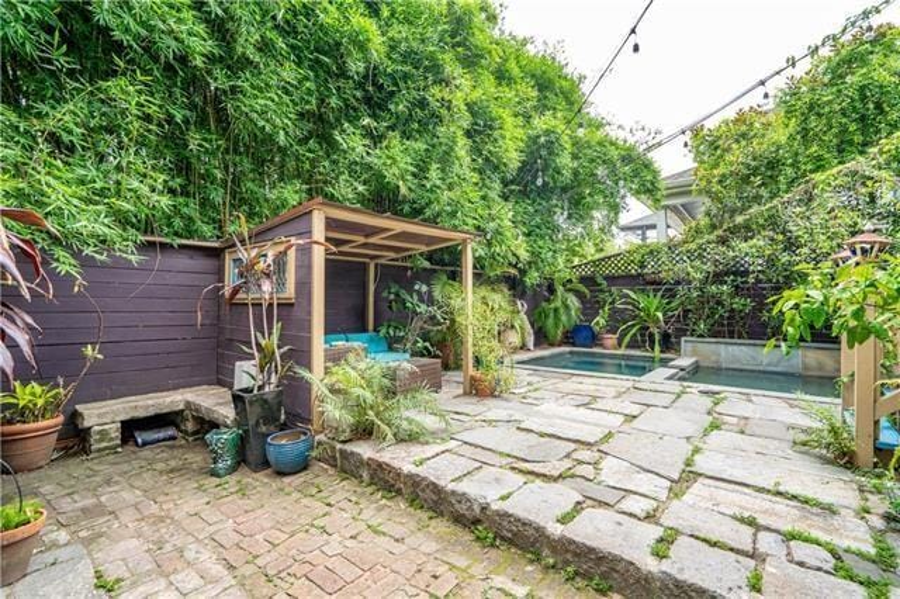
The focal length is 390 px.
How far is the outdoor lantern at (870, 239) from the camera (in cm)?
278.8
